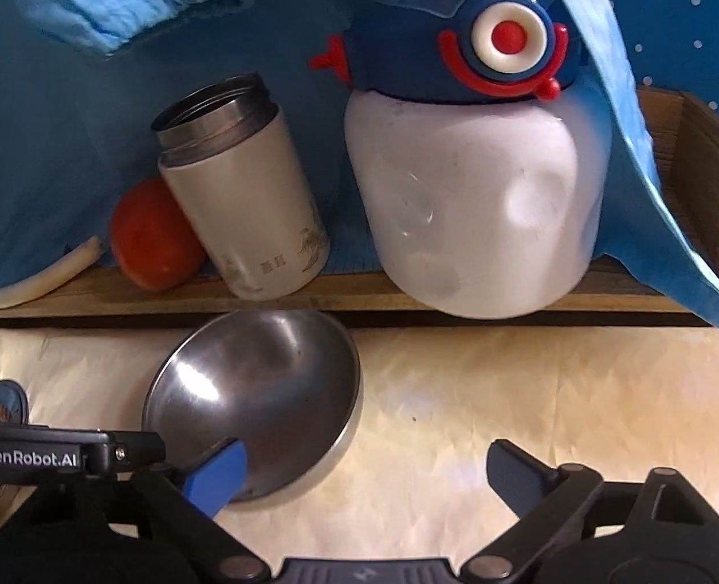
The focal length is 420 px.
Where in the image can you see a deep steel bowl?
(258,396)

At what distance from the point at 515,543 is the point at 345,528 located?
155 mm

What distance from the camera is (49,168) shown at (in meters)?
0.28

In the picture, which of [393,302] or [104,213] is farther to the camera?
[104,213]

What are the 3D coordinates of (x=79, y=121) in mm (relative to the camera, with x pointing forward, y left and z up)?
(233, 196, 127)

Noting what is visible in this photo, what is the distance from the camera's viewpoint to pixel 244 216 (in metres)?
0.19

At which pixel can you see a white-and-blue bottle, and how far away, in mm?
(482,173), 132 mm

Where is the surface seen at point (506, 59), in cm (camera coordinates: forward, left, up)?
(10.2, -4.1, 6.7)

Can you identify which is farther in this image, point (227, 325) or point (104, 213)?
point (104, 213)

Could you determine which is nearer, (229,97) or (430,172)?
(430,172)

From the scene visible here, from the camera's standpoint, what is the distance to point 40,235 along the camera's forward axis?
1.091 ft

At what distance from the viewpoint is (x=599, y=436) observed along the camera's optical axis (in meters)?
0.18

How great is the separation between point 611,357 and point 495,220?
0.11 m

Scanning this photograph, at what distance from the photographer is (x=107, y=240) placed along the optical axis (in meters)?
0.30

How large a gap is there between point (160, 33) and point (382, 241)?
13.6 cm

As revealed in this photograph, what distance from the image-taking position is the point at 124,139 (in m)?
0.23

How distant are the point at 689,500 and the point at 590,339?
147mm

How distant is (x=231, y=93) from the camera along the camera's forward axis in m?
0.18

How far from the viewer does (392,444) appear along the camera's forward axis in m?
0.22
